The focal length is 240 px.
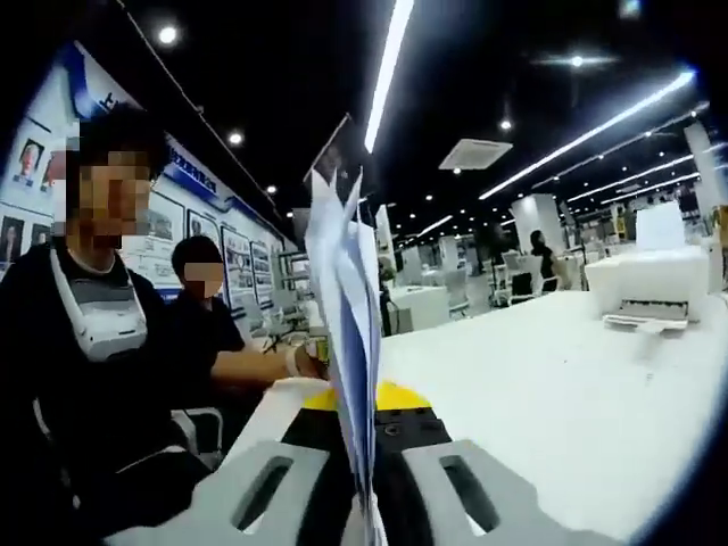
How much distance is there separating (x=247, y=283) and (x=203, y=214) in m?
1.352

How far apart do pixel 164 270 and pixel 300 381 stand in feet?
5.564

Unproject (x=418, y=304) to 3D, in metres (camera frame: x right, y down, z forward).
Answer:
(0.491, 0.260, 2.165)

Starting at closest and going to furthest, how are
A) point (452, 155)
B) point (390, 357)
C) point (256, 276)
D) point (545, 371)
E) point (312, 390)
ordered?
point (545, 371) → point (312, 390) → point (390, 357) → point (452, 155) → point (256, 276)

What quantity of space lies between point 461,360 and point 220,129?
3.055 m

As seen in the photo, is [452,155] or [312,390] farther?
[452,155]

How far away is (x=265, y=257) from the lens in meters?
4.280

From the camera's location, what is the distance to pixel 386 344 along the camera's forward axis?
2.339 feet

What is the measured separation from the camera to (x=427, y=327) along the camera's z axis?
216.4 cm

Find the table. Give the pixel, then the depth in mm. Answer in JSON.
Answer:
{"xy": [546, 398], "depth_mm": 230}

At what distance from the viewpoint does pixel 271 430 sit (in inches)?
11.46

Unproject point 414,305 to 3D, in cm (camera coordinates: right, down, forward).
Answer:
(45.9, 27.1, 216.7)

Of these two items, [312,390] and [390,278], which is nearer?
[312,390]

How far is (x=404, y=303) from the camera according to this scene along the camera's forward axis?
2.172 meters

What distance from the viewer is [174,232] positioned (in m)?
1.568

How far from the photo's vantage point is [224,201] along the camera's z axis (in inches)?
105.13

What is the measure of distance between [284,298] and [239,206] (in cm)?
211.2

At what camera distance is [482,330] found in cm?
63.7
